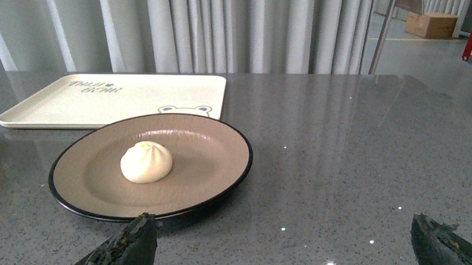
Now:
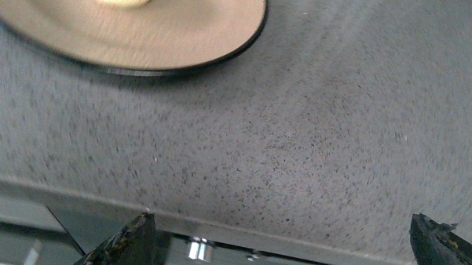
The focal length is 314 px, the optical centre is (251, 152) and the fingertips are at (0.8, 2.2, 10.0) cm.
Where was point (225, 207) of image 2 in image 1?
out of view
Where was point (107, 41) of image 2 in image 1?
[145, 204]
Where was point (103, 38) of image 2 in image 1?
[142, 203]
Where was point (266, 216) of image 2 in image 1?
out of view
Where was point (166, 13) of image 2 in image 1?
[182, 176]
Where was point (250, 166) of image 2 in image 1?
out of view
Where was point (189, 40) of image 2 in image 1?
[202, 187]
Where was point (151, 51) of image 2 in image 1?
[177, 201]
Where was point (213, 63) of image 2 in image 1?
[221, 195]
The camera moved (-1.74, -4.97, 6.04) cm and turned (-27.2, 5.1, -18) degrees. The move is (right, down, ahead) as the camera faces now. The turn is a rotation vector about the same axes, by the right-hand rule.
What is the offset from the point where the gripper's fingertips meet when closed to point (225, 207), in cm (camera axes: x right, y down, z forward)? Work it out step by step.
Same point in image 1: out of view, so can't triangulate
Estimated depth ≈ 22.1 cm
Right of the camera = (x - centre x) · depth / focal length = (225 - 251) · 22.1 / 314 = -1.8 cm
Down from the camera = (y - centre y) · depth / focal length = (207 - 152) · 22.1 / 314 = 3.9 cm
Offset = (right, down, depth) - fingertips = (-1.8, 3.9, 22.1) - (0.8, 2.2, 10.0) = (-2.6, 1.7, 12.1) cm
If I closed now, would that point be between the fingertips? no
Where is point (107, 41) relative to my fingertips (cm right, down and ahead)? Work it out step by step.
Same point in image 1: (145, 204)
Lens distortion: small, but the point shifts too little to triangulate reliably
Estimated depth ≈ 23.1 cm
Right of the camera ≈ -10.7 cm
Down from the camera ≈ -8.3 cm
Offset = (right, down, depth) - fingertips = (-10.7, -8.3, 23.1) - (0.8, 2.2, 10.0) = (-11.5, -10.5, 13.1) cm
If I closed now, would that point be between the fingertips? no
